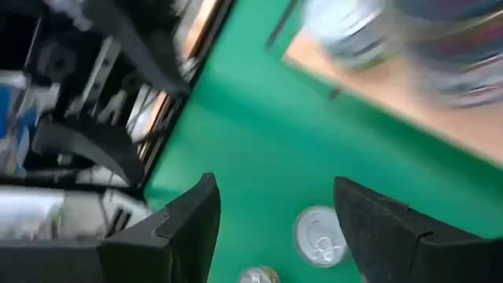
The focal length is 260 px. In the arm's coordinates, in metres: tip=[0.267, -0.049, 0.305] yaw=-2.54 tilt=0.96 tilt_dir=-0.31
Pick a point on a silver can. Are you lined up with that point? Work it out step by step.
Silver can: pixel (321, 235)
Going straight down, the gripper lands at: (421, 219)
Error right in the image: about -0.127 m
Error up in the image: about -0.019 m
Image right, in the arm's axes = (cos(yaw), sin(yaw)) = (cos(-2.54), sin(-2.54)) = (-0.824, -0.566)
Image up, in the arm's axes = (-sin(yaw), cos(yaw)) = (0.566, -0.824)
Move = error right * image right + error up * image up = -0.127 * (-0.824, -0.566) + (-0.019) * (0.566, -0.824) = (0.094, 0.088) m
New position = tip + move = (0.267, -0.049) + (0.094, 0.088) = (0.361, 0.039) m
Distance to move = sqrt(0.094^2 + 0.088^2) = 0.129 m
Lined up (within 0.02 m)? 0.129 >= 0.02, so no
